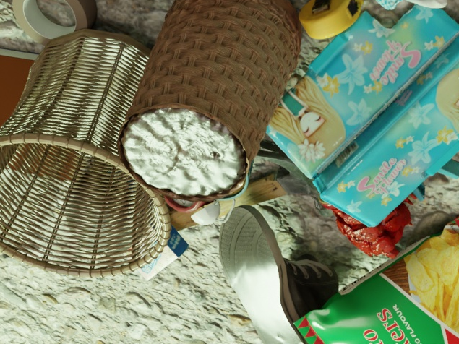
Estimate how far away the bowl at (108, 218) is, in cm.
90.5
